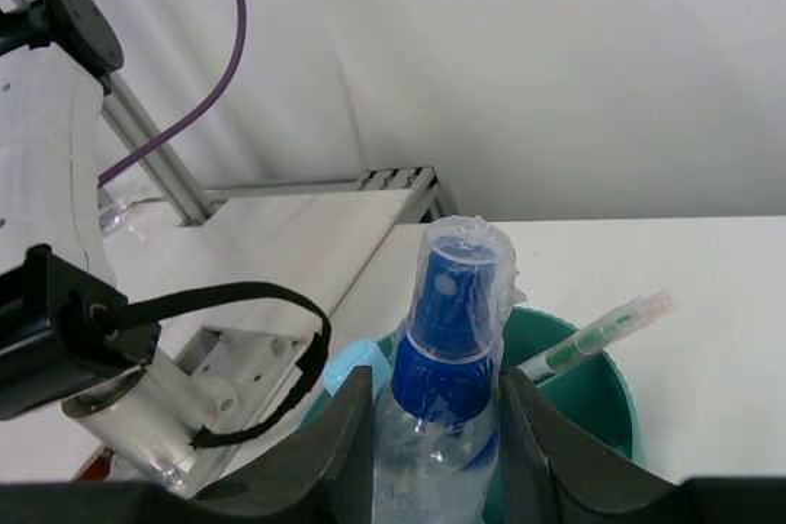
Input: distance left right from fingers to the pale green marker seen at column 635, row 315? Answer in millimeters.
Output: 66 mm to the right
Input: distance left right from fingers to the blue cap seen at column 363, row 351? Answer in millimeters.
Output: 28 mm to the left
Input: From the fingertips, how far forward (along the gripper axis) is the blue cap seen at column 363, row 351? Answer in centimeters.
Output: 3.9 cm
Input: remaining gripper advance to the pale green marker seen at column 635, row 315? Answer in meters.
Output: 0.042 m
